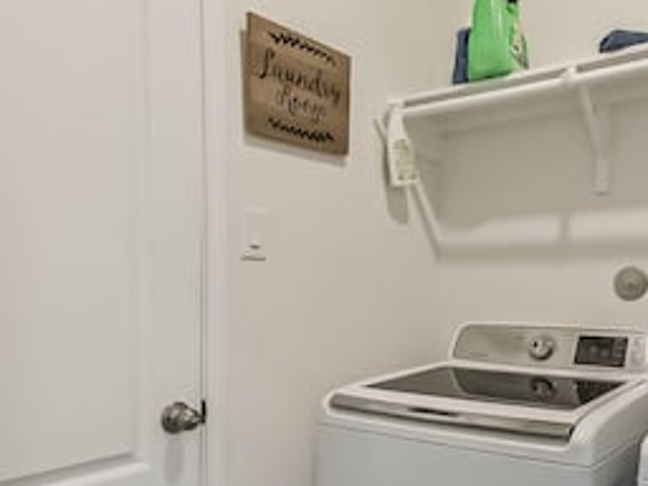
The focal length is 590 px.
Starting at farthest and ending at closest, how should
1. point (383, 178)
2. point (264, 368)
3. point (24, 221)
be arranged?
point (383, 178)
point (264, 368)
point (24, 221)

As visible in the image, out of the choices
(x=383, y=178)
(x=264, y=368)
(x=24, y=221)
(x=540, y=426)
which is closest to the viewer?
(x=540, y=426)

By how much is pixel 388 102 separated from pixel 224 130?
0.66 m

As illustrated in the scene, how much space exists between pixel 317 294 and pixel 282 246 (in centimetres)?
18

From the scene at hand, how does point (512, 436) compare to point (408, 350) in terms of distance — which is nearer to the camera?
point (512, 436)

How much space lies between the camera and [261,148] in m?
1.56

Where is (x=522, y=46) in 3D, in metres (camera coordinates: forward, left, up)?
(1.77, -0.63, 0.60)

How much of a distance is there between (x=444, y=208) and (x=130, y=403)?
1.26 meters

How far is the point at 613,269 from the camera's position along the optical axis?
1655mm

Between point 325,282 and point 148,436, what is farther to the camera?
point 325,282

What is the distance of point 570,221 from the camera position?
1.77 m

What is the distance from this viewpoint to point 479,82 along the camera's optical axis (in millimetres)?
1737

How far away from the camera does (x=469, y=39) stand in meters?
1.79

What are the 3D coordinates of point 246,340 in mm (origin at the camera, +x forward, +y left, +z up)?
(1484, 165, -245)

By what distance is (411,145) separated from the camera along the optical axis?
1914 mm

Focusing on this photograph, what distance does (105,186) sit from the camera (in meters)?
1.29

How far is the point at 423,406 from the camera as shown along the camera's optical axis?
120 centimetres

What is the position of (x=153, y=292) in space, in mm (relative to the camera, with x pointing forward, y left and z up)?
(1340, 335, -113)

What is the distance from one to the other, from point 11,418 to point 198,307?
0.41 meters

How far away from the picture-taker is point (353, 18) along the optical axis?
6.09ft

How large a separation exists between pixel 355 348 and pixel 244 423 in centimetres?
43

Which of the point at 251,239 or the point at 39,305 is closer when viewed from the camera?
the point at 39,305

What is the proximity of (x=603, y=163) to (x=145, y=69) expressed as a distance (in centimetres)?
125
